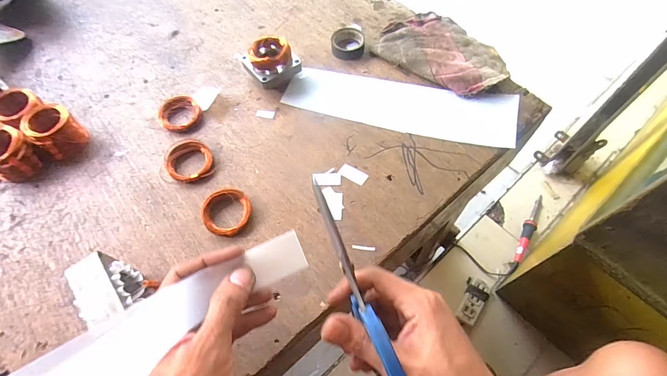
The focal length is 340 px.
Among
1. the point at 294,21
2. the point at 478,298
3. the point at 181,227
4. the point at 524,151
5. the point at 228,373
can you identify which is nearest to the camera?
the point at 228,373

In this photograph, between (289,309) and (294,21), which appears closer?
(289,309)

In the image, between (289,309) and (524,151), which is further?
(524,151)

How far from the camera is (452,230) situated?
0.81m

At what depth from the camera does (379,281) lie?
271mm

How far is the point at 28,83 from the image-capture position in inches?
18.67

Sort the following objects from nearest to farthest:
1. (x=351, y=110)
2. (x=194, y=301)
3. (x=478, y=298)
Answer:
1. (x=194, y=301)
2. (x=351, y=110)
3. (x=478, y=298)

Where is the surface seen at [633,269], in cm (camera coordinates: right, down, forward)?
(39.2, 10.6, 44.2)

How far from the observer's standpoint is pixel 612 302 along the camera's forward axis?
0.52m

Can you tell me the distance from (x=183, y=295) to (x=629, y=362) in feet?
1.28

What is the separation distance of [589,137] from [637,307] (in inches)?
19.27

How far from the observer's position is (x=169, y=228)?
1.195 feet

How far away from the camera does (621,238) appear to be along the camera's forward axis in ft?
1.42

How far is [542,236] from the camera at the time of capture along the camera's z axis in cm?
84.2

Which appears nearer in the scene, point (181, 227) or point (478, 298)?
point (181, 227)

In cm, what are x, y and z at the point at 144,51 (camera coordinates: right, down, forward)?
(-27.9, -20.1, 50.3)

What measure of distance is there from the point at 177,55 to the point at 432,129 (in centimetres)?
38.0

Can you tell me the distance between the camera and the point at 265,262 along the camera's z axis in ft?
0.84

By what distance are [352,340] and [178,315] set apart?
11.7 centimetres

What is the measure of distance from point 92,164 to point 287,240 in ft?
0.98

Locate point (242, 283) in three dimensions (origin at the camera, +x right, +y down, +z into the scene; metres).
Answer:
(-0.065, 0.068, 0.244)

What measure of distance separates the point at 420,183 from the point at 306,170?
130 mm

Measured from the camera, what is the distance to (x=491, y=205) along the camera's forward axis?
0.92m
